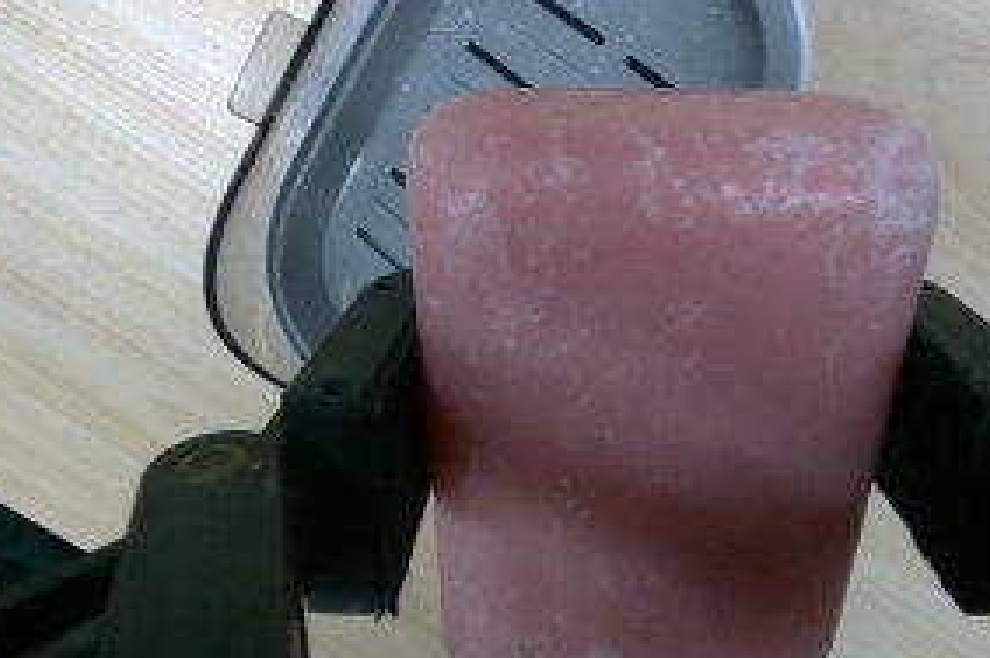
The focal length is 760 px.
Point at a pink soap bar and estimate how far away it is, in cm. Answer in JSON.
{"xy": [669, 236], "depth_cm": 7.2}
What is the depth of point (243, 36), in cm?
19.4
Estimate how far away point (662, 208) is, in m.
0.07
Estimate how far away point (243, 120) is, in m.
0.20
